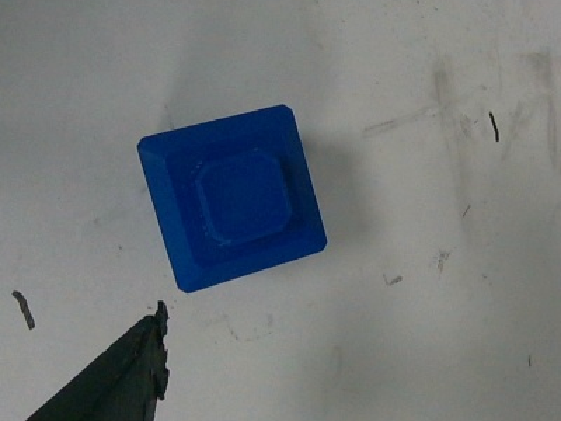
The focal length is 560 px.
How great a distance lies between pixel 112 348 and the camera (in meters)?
0.092

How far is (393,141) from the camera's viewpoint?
248mm

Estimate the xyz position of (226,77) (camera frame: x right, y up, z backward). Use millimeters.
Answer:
(-22, 55, -230)

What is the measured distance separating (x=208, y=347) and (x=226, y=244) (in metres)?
0.098

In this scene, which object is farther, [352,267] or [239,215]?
[352,267]

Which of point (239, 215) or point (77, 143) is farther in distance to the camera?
point (77, 143)

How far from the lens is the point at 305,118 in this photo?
0.238 m

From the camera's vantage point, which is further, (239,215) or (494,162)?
(494,162)

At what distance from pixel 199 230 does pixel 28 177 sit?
9.6cm

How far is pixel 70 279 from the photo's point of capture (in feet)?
0.719

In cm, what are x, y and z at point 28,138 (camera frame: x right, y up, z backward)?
(-9.3, 2.7, -21.4)

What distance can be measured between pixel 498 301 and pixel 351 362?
78 millimetres

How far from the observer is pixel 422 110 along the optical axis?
0.822 ft

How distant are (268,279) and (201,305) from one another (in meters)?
0.029

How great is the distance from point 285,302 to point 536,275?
12.6cm

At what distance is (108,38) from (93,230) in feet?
0.245

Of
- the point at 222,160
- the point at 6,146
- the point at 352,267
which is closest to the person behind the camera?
the point at 222,160

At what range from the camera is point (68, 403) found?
8.0 centimetres

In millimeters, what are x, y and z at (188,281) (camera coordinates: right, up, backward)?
(-25, -19, -158)

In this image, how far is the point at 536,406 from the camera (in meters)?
0.267

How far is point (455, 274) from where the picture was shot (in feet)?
0.838

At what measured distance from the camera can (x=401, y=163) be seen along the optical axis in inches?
9.79

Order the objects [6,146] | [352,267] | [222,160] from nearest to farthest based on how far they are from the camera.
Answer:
[222,160]
[6,146]
[352,267]
